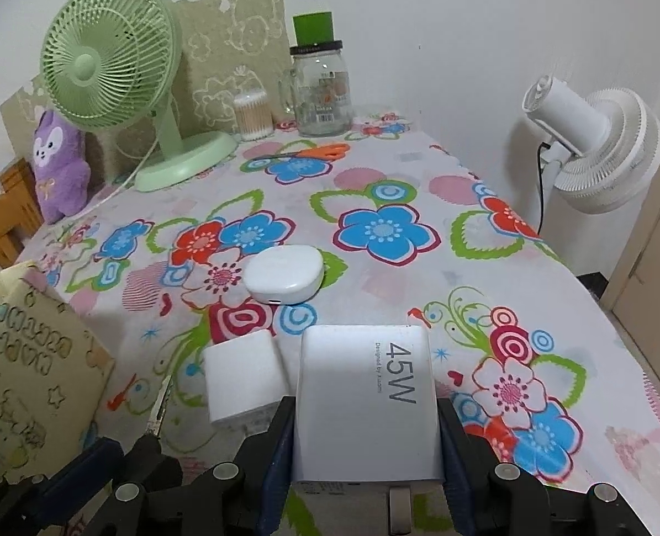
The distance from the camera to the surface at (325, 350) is 111 millimetres.
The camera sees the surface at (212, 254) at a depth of 278 millimetres.
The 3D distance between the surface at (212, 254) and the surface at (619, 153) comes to 617 millimetres.
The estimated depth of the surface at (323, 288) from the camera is 225 millimetres.
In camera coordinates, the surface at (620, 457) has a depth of 103 millimetres.
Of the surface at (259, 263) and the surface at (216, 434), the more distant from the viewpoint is the surface at (259, 263).
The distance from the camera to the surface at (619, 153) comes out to 394 millimetres.
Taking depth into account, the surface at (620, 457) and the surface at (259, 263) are 250 millimetres apart.
